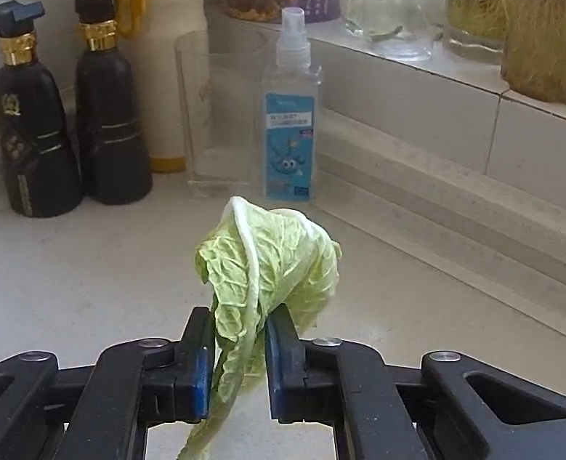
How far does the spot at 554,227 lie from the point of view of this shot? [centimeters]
28.3 cm

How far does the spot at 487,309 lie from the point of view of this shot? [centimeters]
30.2 cm

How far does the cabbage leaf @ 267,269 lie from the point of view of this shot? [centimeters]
12.4 cm

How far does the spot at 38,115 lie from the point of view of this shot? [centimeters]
32.6 cm

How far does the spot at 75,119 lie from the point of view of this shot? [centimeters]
35.9 cm

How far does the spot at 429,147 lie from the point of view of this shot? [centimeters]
33.5 cm

